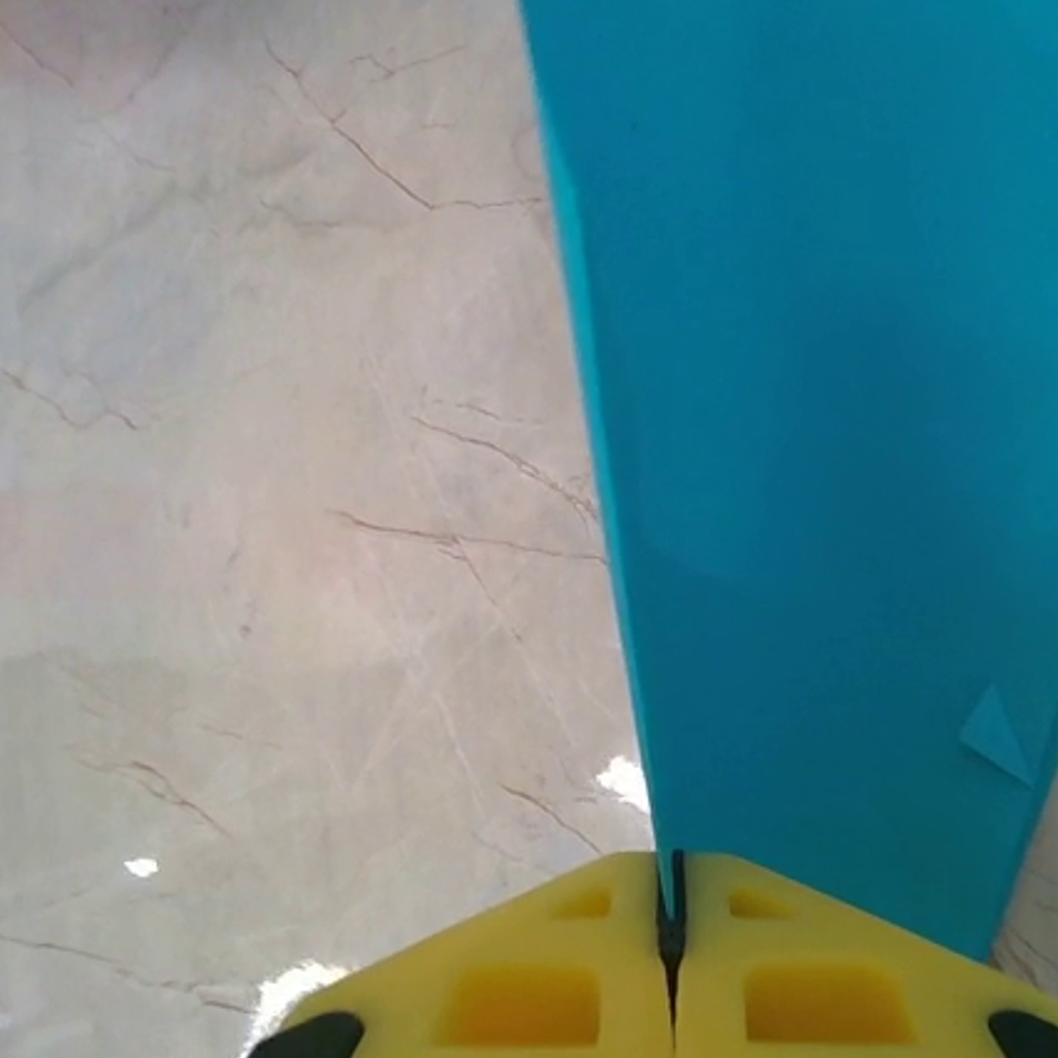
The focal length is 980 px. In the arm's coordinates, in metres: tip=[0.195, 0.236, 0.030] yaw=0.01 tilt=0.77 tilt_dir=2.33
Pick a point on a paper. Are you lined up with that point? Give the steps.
Paper: at (870, 314)
Where the gripper would land, going straight down: (766, 865)
Error right in the picture ≈ 0.014 m
Error up in the picture ≈ 0.060 m
Picture right, in the arm's axes = (cos(yaw), sin(yaw)) = (cos(0.01), sin(0.01)) = (1.000, 0.010)
Picture up, in the arm's axes = (-sin(yaw), cos(yaw)) = (-0.010, 1.000)
Move = error right × picture right + error up × picture up = 0.014 × (1.000, 0.010) + 0.060 × (-0.010, 1.000) = (0.013, 0.060) m
Goal = tip + move = (0.195, 0.236) + (0.013, 0.060) = (0.208, 0.296) m
Length of the move = √(0.013² + 0.060²) = 0.061 m
Lined up (within 0.02 m)? 0.061 ≥ 0.02, so no
